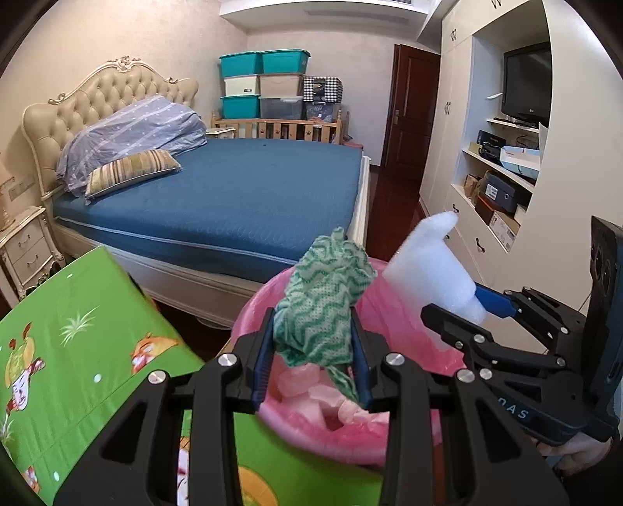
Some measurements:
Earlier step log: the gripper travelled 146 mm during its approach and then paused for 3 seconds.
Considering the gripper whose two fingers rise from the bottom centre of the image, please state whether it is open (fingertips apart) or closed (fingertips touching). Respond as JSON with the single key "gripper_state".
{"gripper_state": "open"}
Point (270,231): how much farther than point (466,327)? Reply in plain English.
by 0.52 meters
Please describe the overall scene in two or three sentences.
The image shows a bedroom with a tufted headboard, a blue-covered mattress, stacked storage containers and a built-in white cabinet holding a television. In the foreground, black gripper fingers are positioned around a patterned fabric item near a pink bin, while a second gripper on the right holds a soft white item. A bright green surface with cartoon figures occupies the lower left.
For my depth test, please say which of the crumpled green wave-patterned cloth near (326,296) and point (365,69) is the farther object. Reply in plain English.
I think point (365,69).
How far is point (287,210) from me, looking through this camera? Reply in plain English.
Maybe 0.74 meters.
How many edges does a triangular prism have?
Nine edges
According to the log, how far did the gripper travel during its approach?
146 mm
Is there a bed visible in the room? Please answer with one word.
Yes
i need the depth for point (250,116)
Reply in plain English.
The camera is 2.70 meters from point (250,116).
